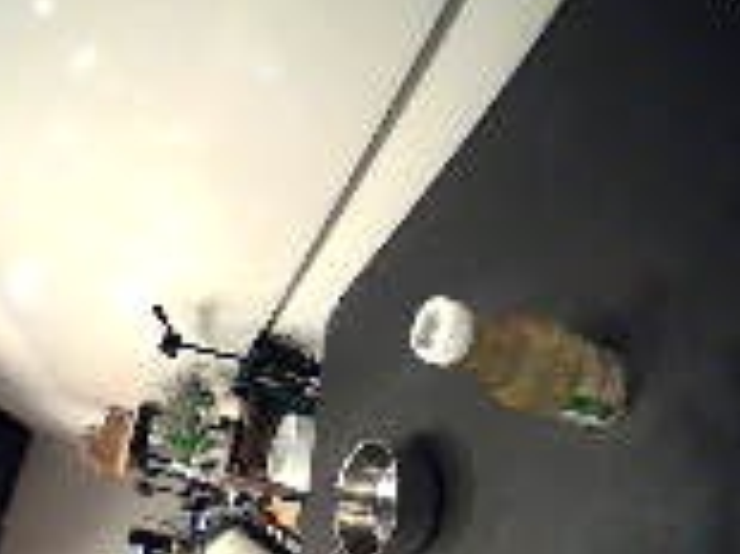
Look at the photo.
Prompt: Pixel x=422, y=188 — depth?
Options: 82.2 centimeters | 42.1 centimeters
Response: 82.2 centimeters

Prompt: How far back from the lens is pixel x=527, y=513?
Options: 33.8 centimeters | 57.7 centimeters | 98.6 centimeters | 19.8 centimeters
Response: 33.8 centimeters

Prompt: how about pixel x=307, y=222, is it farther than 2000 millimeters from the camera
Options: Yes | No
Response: No

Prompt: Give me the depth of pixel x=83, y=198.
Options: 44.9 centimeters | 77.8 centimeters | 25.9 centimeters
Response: 77.8 centimeters

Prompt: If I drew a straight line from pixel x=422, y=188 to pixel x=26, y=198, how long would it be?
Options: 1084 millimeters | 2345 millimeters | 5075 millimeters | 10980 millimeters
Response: 1084 millimeters

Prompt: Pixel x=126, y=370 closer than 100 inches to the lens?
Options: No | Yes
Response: Yes

